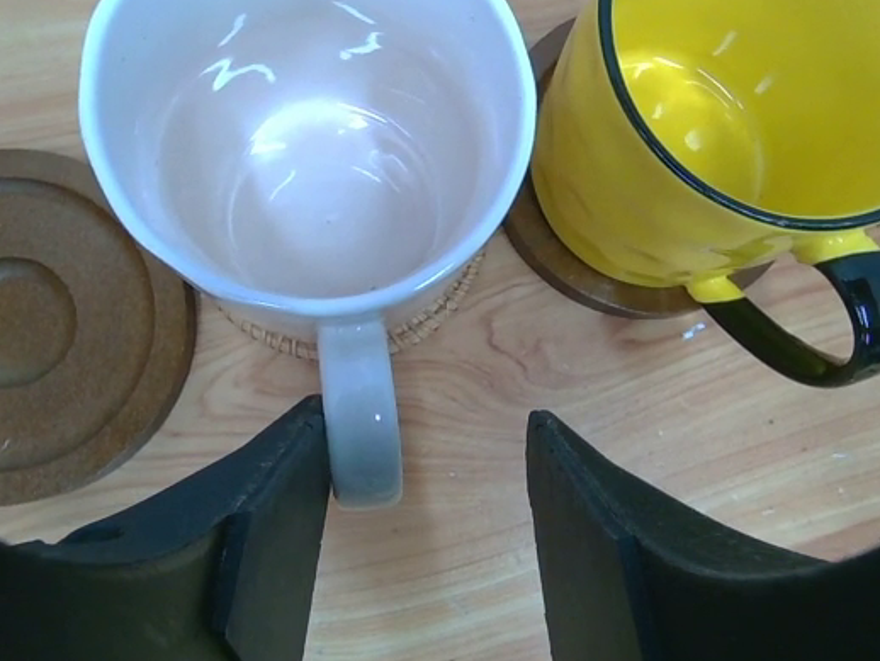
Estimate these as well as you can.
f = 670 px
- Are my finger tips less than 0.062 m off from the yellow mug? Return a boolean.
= false
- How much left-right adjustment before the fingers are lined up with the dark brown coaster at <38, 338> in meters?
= left 0.122
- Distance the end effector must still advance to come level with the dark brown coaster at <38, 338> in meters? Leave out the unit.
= 0.046
